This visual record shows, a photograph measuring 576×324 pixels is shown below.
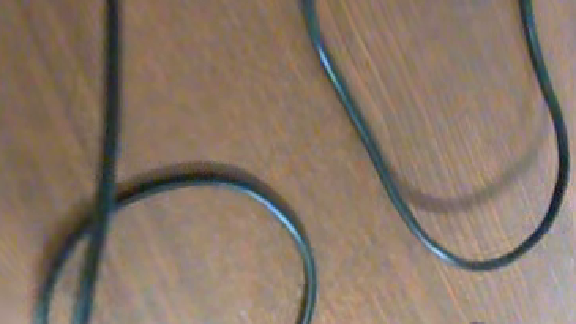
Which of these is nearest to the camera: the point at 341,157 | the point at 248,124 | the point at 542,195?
the point at 248,124

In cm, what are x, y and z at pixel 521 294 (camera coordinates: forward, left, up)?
(35.3, -15.0, -8.6)

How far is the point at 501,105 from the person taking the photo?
32.4 cm

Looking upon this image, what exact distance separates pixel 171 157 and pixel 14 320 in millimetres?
97

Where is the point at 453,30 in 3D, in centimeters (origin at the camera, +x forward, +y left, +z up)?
(30.1, -9.1, 7.3)

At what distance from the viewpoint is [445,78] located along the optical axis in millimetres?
302

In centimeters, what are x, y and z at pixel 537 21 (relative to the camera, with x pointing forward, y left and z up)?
(33.1, -14.9, 8.5)

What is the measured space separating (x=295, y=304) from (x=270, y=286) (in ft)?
0.063

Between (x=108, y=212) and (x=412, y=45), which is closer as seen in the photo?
(x=108, y=212)

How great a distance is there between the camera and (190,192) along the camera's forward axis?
0.236 meters

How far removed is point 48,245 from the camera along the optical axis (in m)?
0.207

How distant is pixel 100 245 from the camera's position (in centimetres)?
21.8

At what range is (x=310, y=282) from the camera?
0.274 meters

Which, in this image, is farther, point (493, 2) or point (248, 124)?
point (493, 2)

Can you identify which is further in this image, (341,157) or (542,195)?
(542,195)

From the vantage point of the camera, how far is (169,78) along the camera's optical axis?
22.6 cm

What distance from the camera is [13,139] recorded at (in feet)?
0.646

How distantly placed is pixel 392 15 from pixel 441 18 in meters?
0.033

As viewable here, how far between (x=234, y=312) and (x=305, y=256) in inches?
1.84

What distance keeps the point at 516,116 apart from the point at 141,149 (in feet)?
0.761

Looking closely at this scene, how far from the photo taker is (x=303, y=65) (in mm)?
258

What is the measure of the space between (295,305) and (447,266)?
10.2 centimetres

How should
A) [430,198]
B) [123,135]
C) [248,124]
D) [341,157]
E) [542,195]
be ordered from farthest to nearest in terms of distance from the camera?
[542,195], [430,198], [341,157], [248,124], [123,135]
